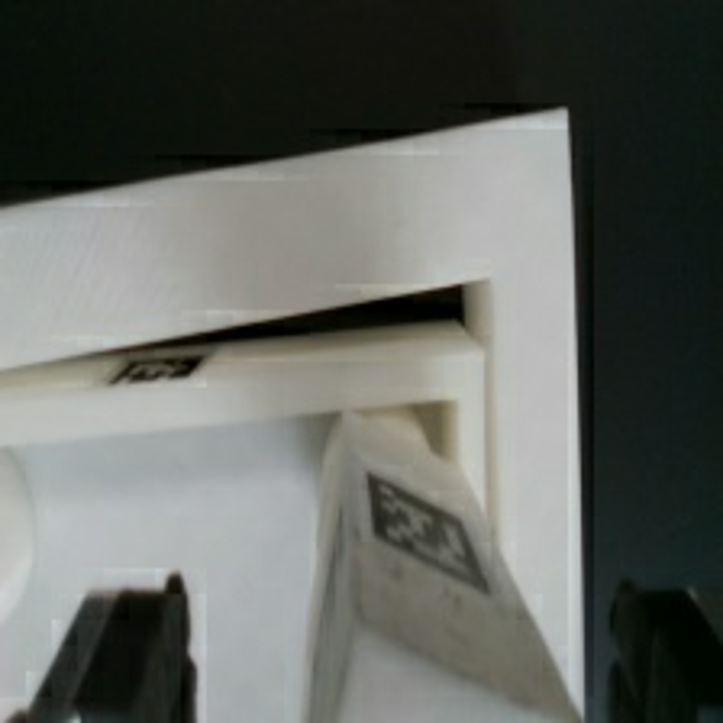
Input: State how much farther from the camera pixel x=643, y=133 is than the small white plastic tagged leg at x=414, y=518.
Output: 5.4 cm
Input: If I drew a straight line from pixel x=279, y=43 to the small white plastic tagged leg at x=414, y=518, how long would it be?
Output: 8.6 cm
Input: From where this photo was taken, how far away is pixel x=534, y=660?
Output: 7.2 cm
